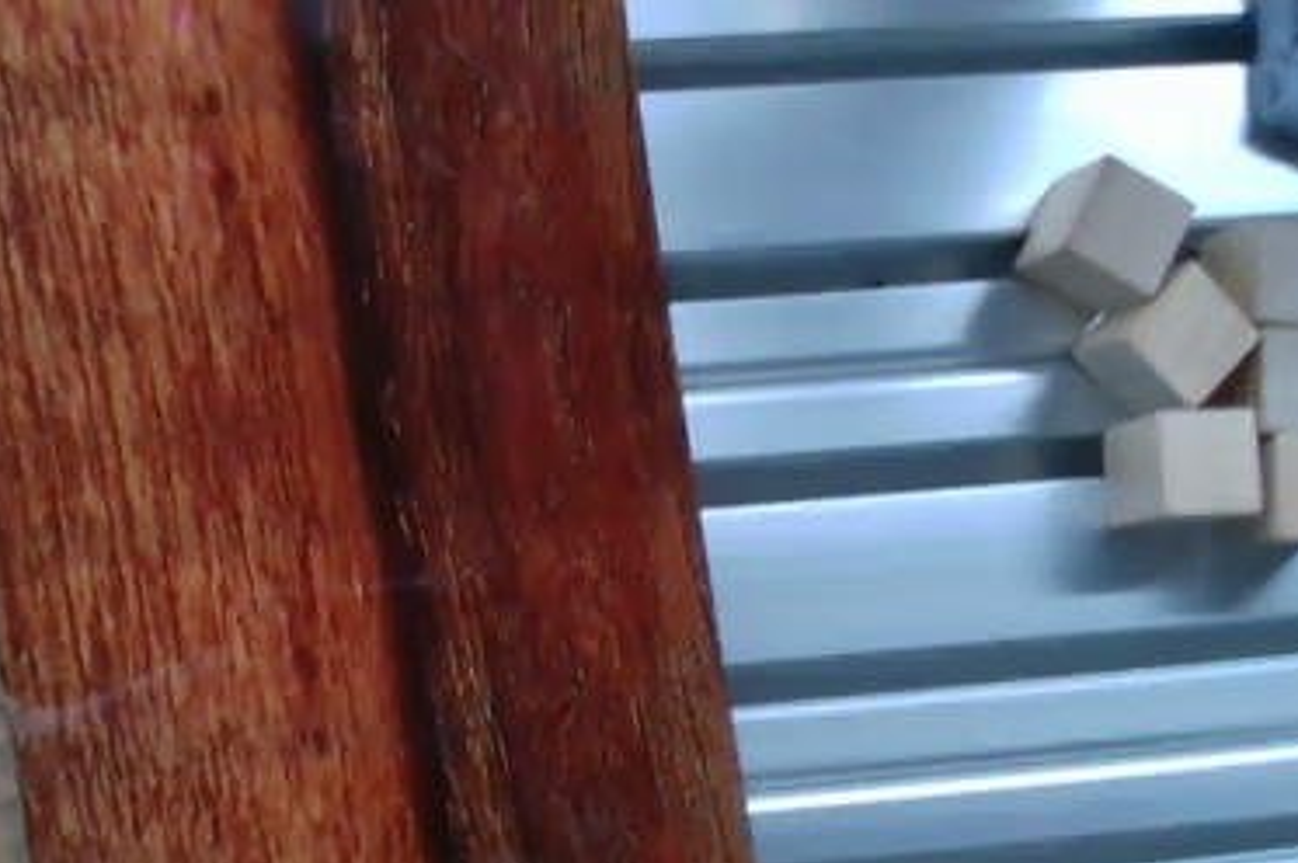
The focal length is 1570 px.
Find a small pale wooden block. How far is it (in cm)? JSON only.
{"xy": [1184, 450], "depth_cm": 29.2}
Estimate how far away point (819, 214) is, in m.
0.302
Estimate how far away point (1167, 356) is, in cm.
29.3
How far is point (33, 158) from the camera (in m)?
0.283
